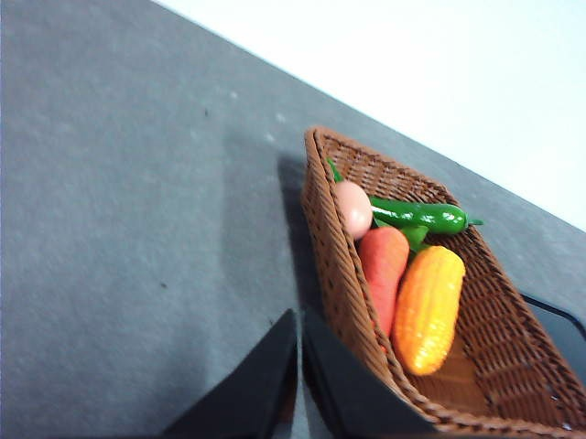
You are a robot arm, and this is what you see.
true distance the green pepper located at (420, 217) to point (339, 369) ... 352 millimeters
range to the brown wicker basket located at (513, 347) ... 336 millimeters
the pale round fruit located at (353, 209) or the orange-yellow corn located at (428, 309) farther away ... the pale round fruit
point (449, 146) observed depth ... 831 millimeters
